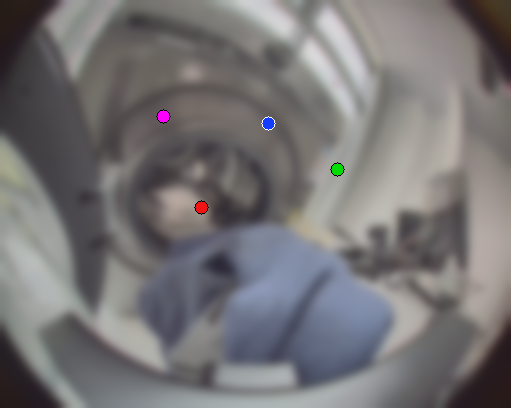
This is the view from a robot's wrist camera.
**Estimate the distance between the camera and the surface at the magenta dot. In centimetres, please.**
15.4 cm

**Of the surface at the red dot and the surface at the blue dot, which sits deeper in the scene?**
the surface at the red dot

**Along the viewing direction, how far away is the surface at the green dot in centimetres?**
176.9 cm

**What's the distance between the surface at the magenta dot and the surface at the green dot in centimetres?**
212.1 cm

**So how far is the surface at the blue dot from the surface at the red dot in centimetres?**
46.1 cm

